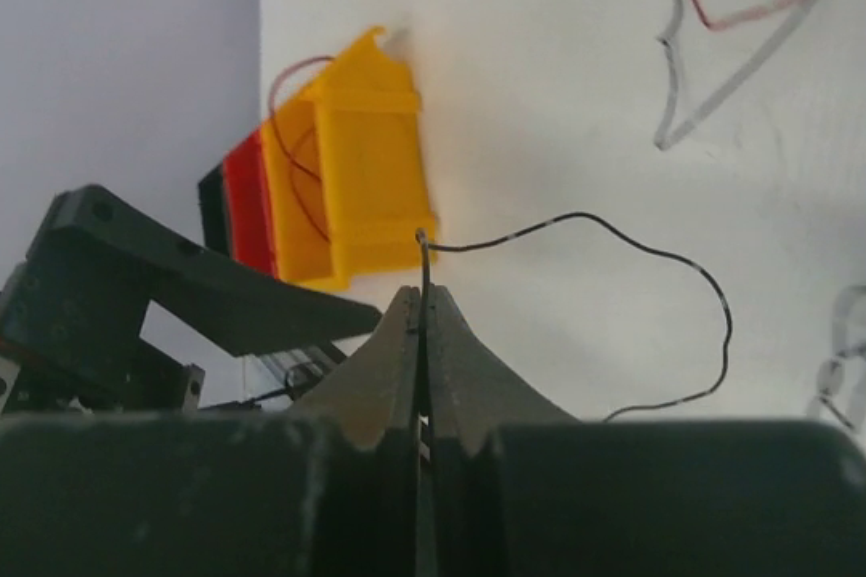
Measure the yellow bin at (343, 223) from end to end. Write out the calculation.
Actual span ≈ 13.7 cm
Edge pixels: (331, 63), (360, 272)
Span in pixels = √((360 − 331)² + (272 − 63)²) = 211 px
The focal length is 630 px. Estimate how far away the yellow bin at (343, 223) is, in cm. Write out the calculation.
Depth = focal length × actual span / span in pixels = 630 × 13.7 / 211 = 40.9 cm
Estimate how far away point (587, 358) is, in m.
0.326
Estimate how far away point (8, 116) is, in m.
0.663
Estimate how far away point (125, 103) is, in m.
0.724
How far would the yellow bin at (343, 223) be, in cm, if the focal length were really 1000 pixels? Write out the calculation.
Depth = focal length × actual span / span in pixels = 1000 × 13.7 / 211 = 64.9 cm
